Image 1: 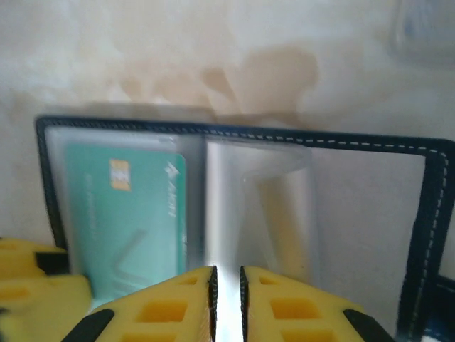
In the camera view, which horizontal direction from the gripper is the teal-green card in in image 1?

left

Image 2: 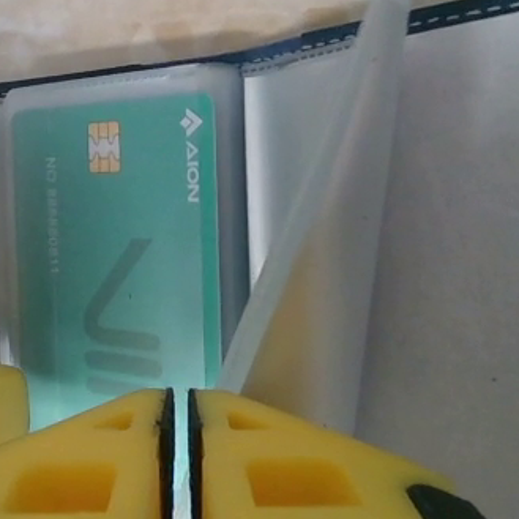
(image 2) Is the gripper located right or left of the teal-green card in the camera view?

right

